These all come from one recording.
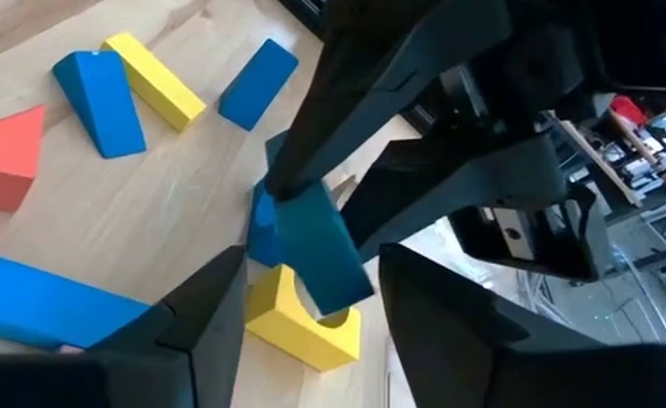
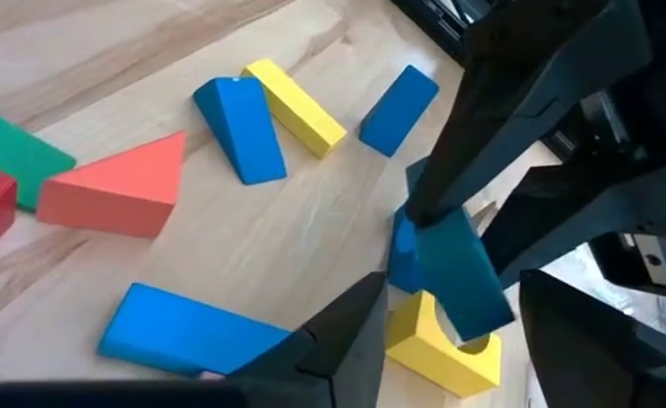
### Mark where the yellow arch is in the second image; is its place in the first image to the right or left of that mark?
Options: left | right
left

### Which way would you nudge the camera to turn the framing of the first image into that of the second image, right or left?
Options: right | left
left

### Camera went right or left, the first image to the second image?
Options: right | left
left

